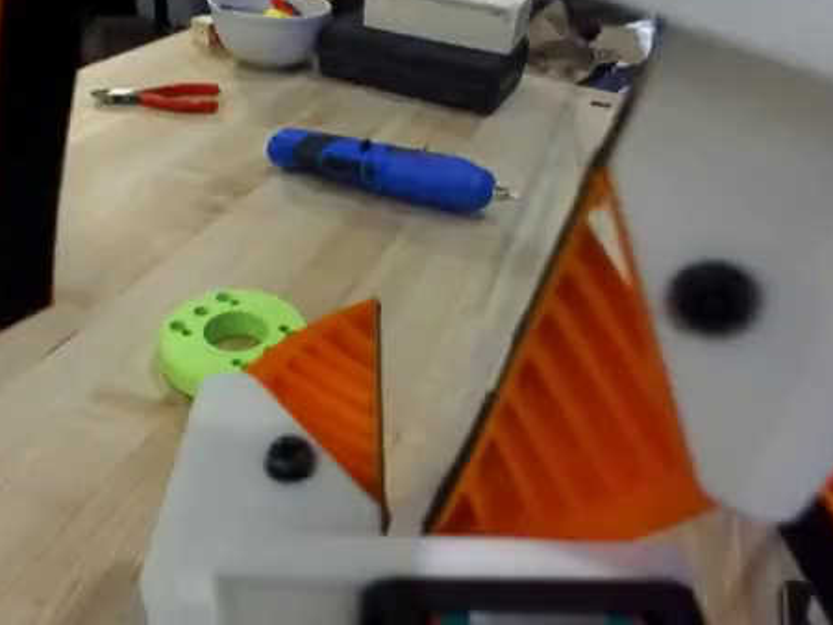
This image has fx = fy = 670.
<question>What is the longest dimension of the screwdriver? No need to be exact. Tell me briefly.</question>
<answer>I'd guess 0.21 meters.</answer>
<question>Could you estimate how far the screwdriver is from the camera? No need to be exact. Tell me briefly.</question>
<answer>The screwdriver sits about 0.58 meters away.</answer>
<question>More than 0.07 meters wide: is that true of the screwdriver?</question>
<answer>No.</answer>
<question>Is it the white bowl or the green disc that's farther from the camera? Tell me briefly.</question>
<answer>The more distant is the white bowl.</answer>
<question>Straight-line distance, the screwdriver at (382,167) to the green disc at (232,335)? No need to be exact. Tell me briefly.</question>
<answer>roughly 0.23 meters</answer>
